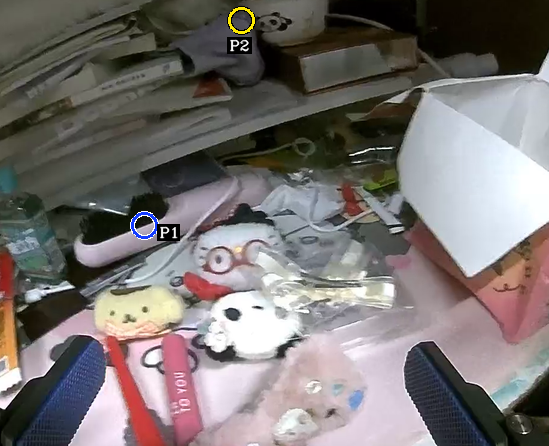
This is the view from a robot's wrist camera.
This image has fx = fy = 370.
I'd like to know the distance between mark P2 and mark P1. 25.7 centimeters
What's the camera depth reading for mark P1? 30.8 centimeters
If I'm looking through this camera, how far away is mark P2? 37.7 centimeters
